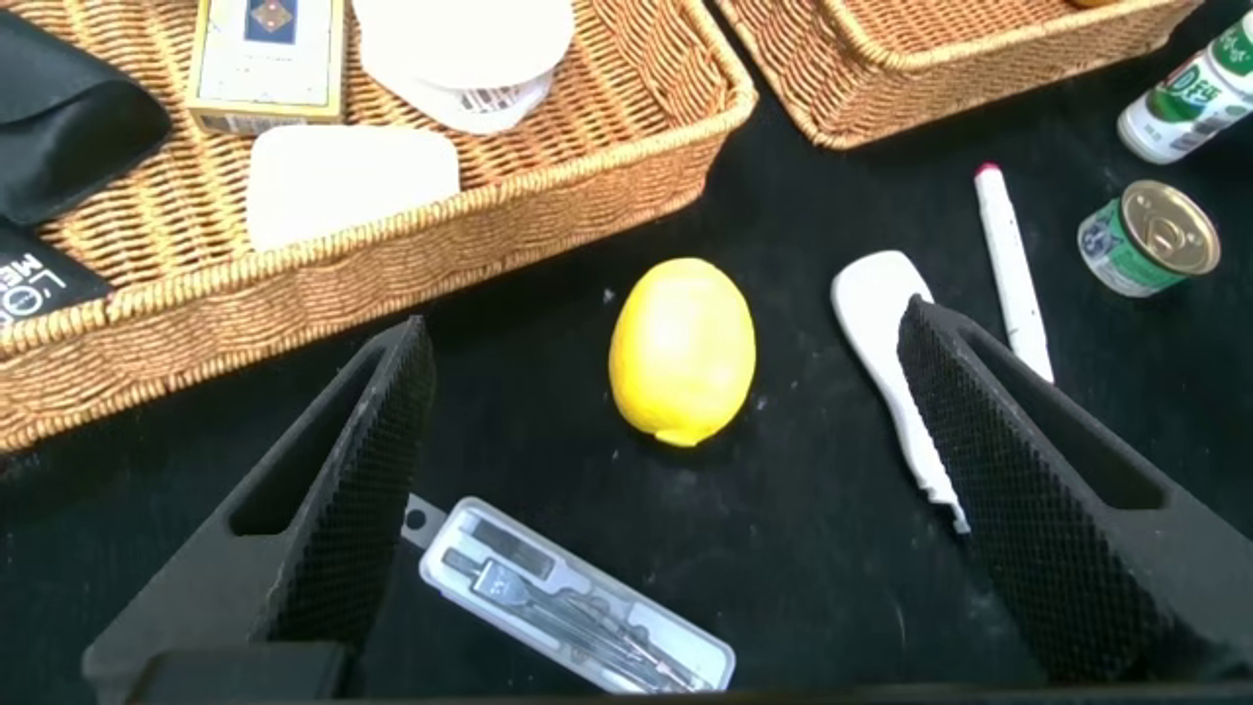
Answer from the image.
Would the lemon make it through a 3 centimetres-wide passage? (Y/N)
N.
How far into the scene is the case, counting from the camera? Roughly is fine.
Its depth is about 24 centimetres.
